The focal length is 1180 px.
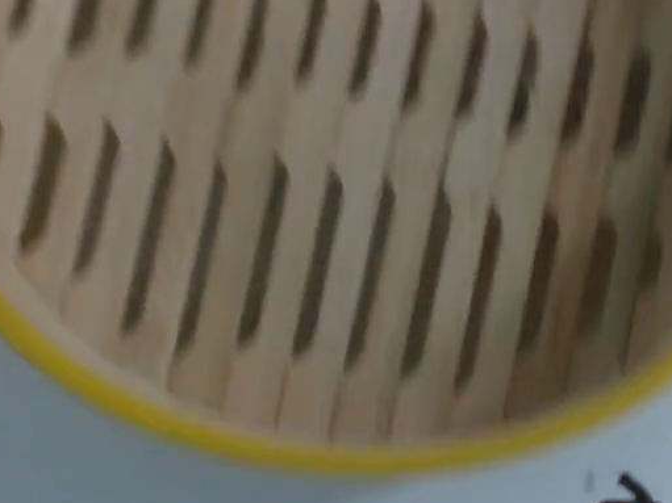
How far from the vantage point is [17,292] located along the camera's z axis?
11.12 inches

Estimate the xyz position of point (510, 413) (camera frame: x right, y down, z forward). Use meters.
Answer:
(0.044, 0.041, 0.299)

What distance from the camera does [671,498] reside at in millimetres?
325

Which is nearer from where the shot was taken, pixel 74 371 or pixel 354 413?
pixel 74 371

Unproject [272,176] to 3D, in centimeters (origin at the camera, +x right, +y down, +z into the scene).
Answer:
(-1.6, -1.9, 30.7)

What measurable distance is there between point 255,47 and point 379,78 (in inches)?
1.29

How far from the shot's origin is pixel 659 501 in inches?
12.81

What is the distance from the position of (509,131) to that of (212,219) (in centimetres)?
8.0

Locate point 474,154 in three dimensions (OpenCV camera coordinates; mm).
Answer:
(36, -25, 306)

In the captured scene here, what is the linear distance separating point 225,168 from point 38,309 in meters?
0.056

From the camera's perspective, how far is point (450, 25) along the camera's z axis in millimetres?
309

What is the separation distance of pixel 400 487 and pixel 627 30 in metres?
0.139

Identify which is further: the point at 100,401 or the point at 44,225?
the point at 44,225

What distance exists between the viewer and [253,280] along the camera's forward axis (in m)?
0.306

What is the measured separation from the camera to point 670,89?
308 millimetres

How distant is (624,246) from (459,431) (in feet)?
0.212

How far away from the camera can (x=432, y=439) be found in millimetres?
296

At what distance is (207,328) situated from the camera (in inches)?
11.85

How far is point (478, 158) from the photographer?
0.306m

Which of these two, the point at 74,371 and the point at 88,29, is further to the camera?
the point at 88,29

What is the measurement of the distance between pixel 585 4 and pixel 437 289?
0.281 ft
